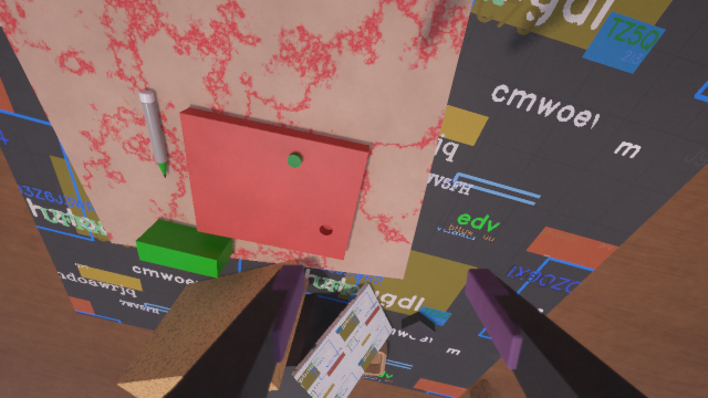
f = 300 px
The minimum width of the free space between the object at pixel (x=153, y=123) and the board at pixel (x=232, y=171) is 3.1cm.
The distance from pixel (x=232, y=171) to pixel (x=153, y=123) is 9.3cm.
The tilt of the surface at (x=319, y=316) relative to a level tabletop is 90 deg.
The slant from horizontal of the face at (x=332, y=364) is 53 deg.
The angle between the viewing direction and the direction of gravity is 34 deg.
